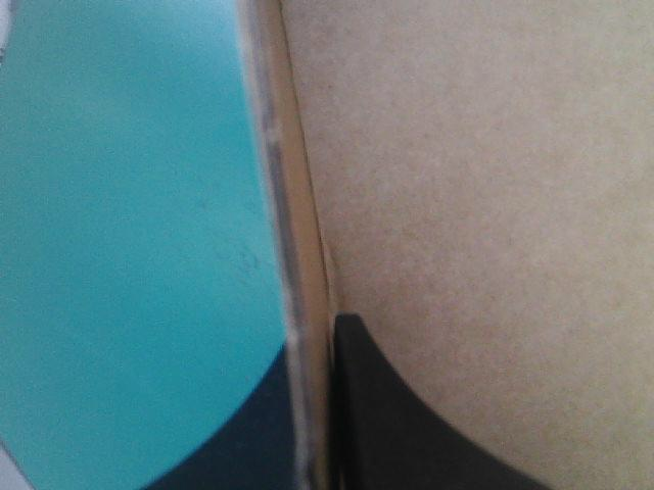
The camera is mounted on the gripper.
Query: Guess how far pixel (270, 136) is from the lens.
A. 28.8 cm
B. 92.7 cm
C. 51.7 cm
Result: A. 28.8 cm
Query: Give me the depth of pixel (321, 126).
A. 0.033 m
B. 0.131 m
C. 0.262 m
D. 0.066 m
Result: C. 0.262 m
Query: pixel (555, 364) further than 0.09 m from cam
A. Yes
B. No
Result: A. Yes
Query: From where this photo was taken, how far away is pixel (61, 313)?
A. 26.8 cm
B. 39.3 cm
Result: B. 39.3 cm
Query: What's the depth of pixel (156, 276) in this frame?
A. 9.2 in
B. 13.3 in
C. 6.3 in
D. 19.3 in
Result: B. 13.3 in
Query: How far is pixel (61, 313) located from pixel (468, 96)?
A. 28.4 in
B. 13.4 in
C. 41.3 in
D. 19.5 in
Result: B. 13.4 in
